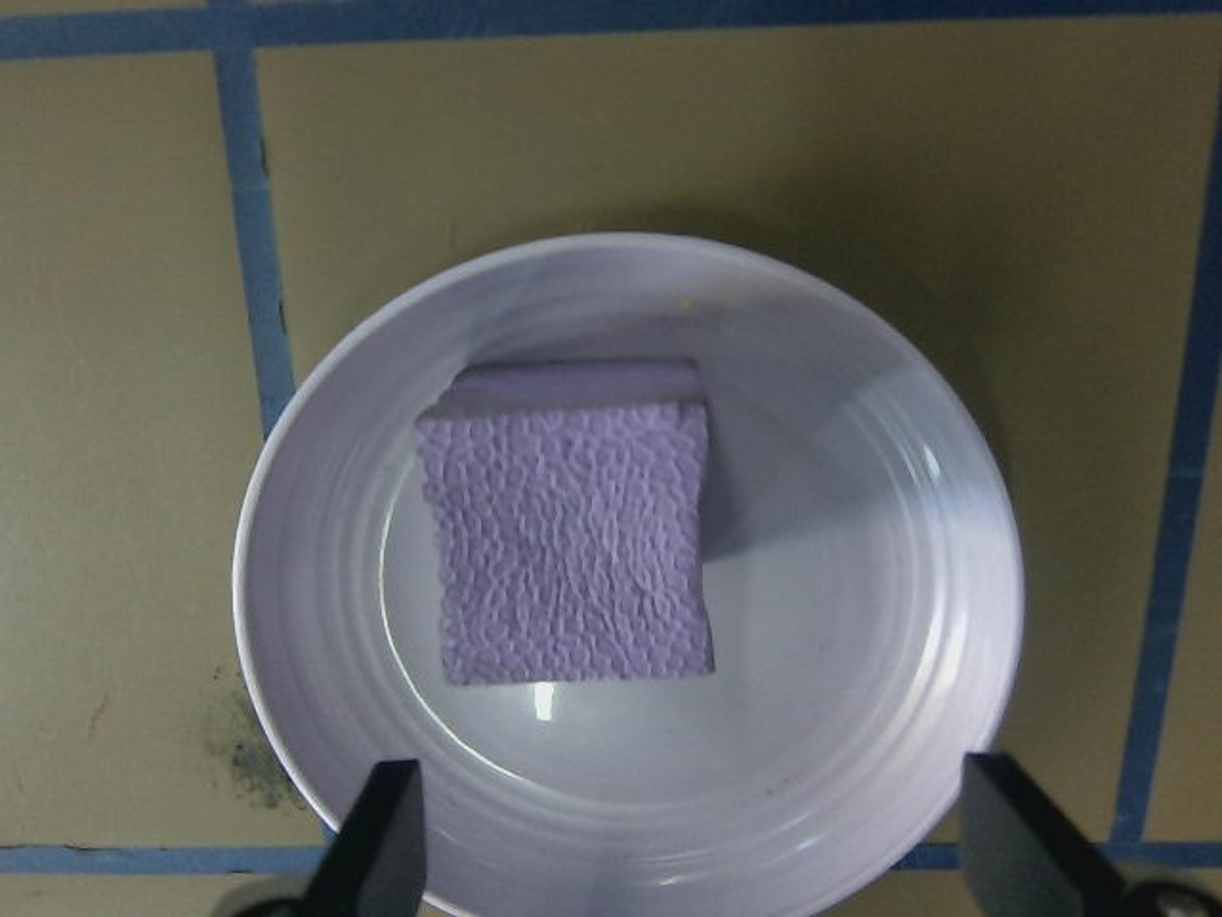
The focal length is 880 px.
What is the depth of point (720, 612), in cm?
24.6
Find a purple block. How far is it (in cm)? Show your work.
Location: (575, 547)
Edge pixels: (438, 526), (700, 517)
Size in pixels = sqrt((700 - 438)^2 + (526 - 517)^2) = 262 px
Actual size ≈ 5.3 cm
Distance from the camera = focal length * actual size / size in pixels = 880 * 5.3 / 262 = 17.8 cm
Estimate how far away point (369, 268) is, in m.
0.227
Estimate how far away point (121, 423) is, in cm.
24.1
